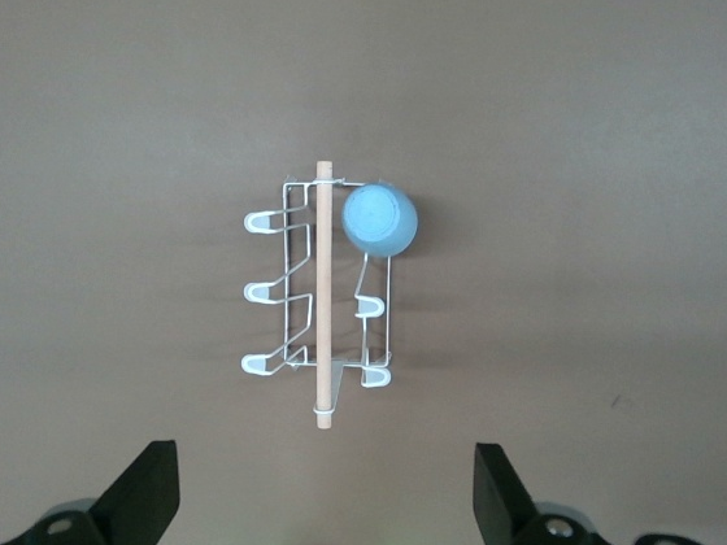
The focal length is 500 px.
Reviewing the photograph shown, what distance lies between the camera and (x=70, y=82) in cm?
61.1

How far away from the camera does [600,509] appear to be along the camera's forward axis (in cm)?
66.9

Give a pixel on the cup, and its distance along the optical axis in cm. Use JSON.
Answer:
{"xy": [379, 219], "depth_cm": 46.3}

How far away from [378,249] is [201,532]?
50.0 cm

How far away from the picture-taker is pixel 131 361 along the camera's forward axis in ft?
2.163

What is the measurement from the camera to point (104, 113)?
2.019ft

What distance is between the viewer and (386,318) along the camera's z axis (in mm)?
638

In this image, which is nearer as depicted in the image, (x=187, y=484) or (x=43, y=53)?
(x=43, y=53)

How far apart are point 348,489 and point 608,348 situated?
38.9cm

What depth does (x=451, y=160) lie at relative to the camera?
0.612m

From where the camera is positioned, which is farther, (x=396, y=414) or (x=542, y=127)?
(x=396, y=414)

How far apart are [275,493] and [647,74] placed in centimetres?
70.6

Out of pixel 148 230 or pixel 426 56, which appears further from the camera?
pixel 148 230

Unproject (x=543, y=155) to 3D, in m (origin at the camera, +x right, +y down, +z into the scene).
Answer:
(0.216, -0.141, 0.608)

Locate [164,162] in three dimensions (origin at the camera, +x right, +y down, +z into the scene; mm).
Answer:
(-247, -136, 622)

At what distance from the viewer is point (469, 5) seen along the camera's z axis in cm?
58.7

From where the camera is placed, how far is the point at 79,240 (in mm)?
638

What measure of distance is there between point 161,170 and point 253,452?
0.387m
